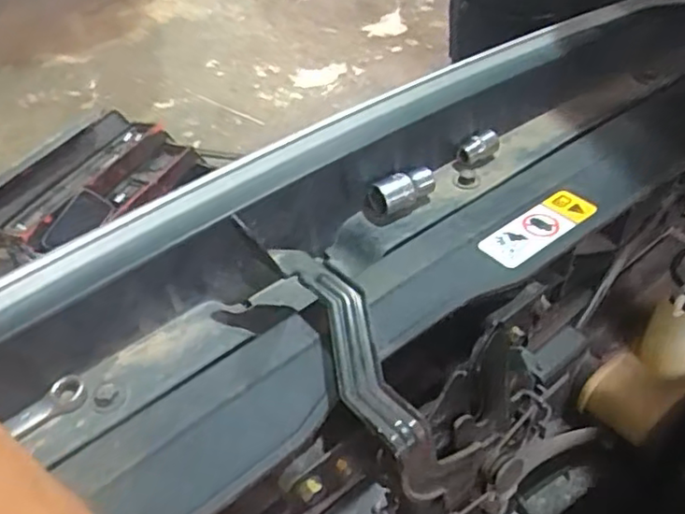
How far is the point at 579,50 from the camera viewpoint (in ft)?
1.55

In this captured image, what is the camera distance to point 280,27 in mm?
2517

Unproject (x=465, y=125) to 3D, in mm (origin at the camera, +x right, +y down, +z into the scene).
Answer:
(79, -84, 421)

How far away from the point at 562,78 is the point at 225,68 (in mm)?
2001

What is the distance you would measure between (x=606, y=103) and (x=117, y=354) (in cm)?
37.2

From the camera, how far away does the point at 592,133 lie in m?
0.44

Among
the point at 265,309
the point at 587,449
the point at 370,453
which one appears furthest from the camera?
the point at 587,449

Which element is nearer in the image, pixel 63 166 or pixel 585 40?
pixel 585 40

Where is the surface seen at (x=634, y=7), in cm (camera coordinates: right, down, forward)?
(22.6, -19.4, 50.8)

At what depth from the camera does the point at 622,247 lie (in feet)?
1.35

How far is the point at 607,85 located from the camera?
0.48 m

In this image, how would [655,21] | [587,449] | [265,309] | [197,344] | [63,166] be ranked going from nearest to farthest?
[197,344]
[265,309]
[587,449]
[655,21]
[63,166]

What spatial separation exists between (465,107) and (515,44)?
0.07 meters

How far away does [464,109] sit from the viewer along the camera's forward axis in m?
0.42

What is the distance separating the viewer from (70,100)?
7.312 ft

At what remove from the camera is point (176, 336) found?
341mm

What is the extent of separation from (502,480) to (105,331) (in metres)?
0.20

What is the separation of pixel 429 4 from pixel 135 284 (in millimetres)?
2214

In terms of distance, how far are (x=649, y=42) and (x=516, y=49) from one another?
0.14m

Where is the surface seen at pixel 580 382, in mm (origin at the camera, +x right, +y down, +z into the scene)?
(164, 86, 450)

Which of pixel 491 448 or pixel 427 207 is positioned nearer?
pixel 491 448

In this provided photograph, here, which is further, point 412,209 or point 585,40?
point 585,40

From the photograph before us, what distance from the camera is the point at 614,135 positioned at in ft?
1.43
